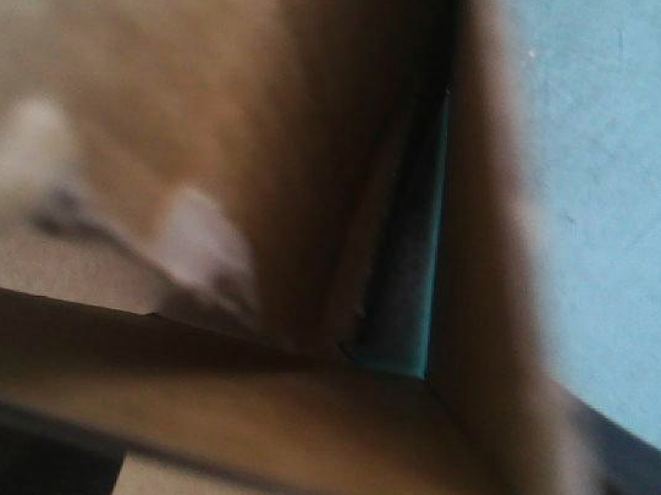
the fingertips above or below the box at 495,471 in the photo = above
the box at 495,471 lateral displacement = right: 3.4cm
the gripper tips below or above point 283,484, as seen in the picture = above
